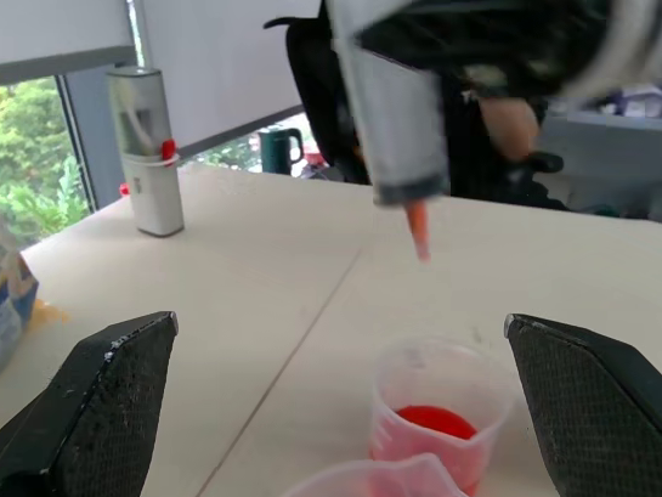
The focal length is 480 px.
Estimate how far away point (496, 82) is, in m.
0.20
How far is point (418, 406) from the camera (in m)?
0.30
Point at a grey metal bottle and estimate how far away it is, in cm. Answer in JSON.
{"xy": [146, 148], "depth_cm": 52.2}
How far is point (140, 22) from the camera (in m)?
0.90
